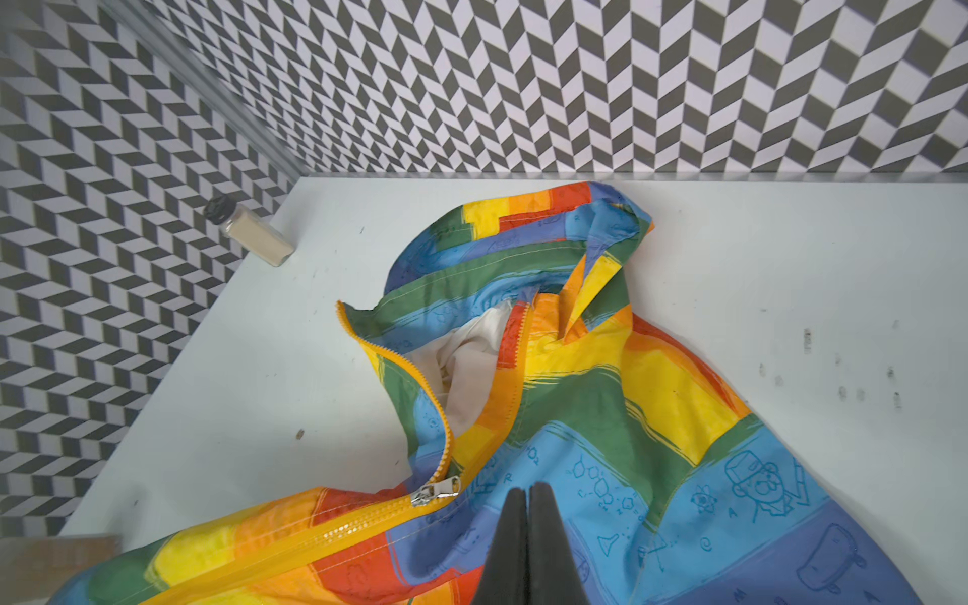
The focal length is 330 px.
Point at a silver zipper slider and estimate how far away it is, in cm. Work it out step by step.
Position in the image: (418, 500)
Edges: (411, 499), (460, 484)
Apparent span = √((460 - 411)² + (499 - 484)²) = 51 px
True span ≈ 3.1 cm
Depth = focal length × true span / apparent span = 330 × 3.1 / 51 = 20.1 cm
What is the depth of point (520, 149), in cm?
45.9
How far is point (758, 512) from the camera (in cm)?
23.0
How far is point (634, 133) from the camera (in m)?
0.391
